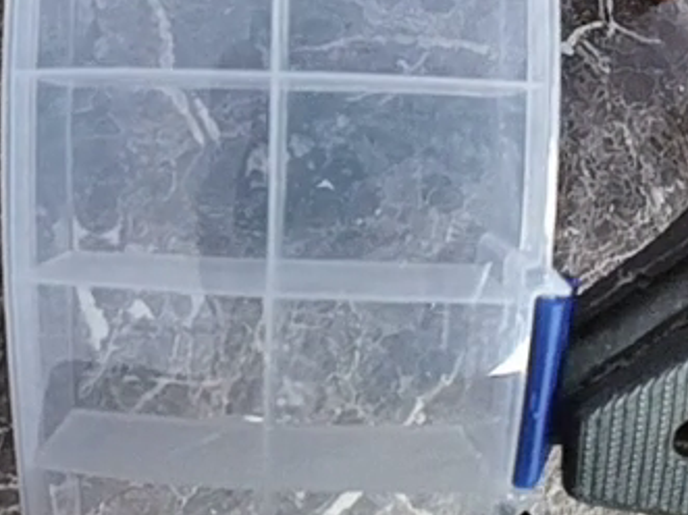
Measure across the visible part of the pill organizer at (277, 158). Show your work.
Physical size ~ 6.6 cm
Edge pixels: (3, 245), (551, 245)
Size in pixels = 551 - 3 = 548 px
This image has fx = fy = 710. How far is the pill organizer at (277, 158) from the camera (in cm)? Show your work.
Distance from the camera = focal length * physical size / size in pixels = 710 * 6.6 / 548 = 8.6 cm
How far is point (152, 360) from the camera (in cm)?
8.5
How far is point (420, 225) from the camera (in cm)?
8.2
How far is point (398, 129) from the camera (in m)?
0.082
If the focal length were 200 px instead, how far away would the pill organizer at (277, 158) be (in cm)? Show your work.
Distance from the camera = focal length * physical size / size in pixels = 200 * 6.6 / 548 = 2.4 cm
